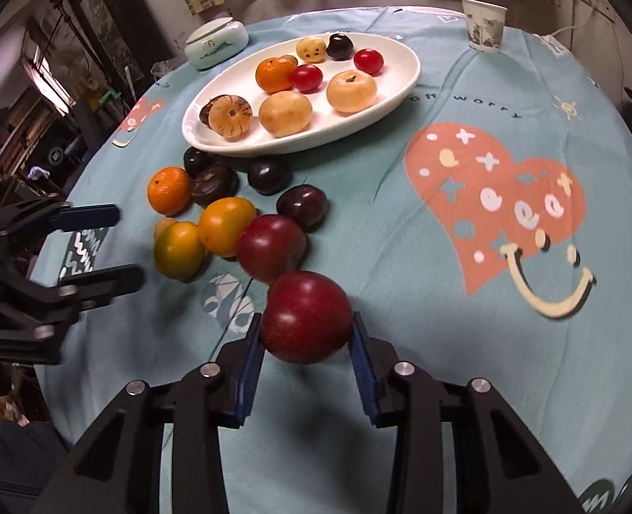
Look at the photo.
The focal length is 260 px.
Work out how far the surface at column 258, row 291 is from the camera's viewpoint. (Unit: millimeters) about 161mm
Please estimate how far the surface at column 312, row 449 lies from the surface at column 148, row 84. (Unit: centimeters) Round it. about 184cm
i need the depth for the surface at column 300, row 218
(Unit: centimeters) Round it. about 15cm
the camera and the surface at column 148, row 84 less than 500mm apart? no
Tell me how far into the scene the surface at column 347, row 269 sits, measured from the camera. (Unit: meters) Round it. about 0.15m
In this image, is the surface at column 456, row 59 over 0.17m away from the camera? yes
